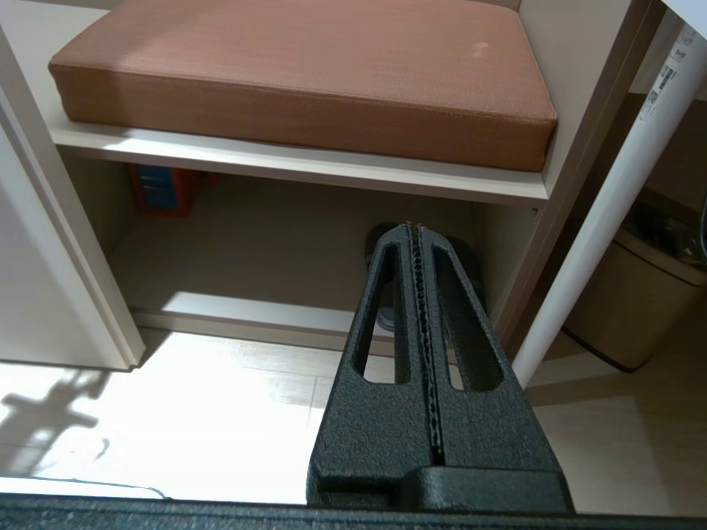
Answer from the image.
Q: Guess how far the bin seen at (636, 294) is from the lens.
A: 84.3 centimetres
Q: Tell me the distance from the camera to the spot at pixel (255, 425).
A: 85.3 centimetres
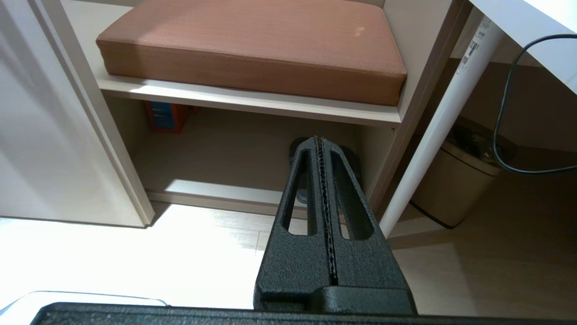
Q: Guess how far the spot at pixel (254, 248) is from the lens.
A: 88.4 centimetres
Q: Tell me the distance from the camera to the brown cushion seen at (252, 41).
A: 66.9 centimetres
